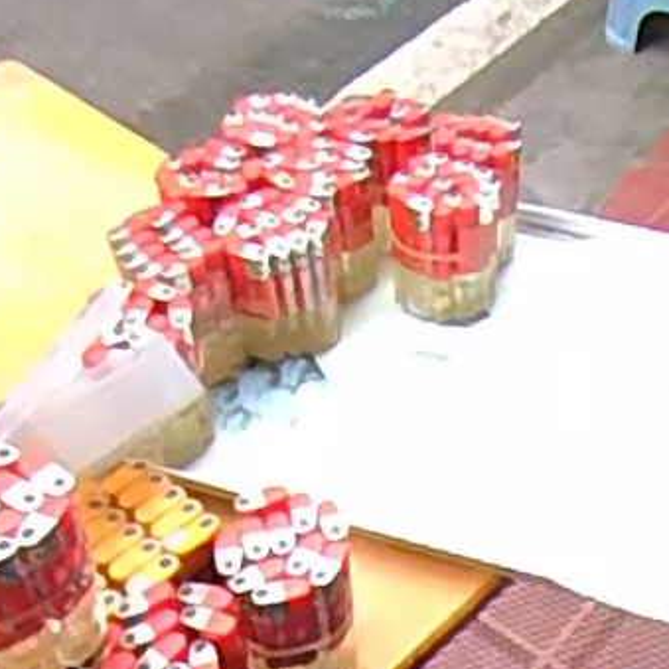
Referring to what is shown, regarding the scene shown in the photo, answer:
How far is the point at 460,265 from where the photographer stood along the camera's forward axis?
682 mm

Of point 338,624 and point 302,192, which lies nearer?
point 338,624

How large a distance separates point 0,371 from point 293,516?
259 mm

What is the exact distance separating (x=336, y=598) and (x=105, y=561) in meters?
0.09

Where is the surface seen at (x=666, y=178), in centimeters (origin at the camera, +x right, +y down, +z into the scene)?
(44.3, -20.9, 164.0)

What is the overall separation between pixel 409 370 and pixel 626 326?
0.410 feet

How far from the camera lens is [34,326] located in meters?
0.72

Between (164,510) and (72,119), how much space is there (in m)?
0.42

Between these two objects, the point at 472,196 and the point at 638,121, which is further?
the point at 638,121

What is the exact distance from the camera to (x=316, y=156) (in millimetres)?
702

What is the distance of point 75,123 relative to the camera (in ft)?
2.85

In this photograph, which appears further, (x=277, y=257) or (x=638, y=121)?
(x=638, y=121)

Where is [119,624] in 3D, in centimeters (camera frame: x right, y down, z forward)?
(-8.2, 11.2, 48.9)

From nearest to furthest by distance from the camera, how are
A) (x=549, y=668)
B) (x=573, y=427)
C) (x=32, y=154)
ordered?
(x=573, y=427) < (x=32, y=154) < (x=549, y=668)

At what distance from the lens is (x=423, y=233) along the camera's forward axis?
2.173 ft

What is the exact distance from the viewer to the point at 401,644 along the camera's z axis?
567 millimetres

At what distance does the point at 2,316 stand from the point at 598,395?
34.0 cm

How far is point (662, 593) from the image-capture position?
55.6 centimetres

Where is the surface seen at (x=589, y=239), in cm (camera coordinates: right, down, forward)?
(15.1, -5.7, 73.2)

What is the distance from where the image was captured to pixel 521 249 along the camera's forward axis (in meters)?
0.74

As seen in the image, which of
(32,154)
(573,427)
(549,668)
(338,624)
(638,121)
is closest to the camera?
(338,624)

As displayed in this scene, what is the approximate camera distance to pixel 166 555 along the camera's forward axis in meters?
0.51

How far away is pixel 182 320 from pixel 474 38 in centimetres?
155.6
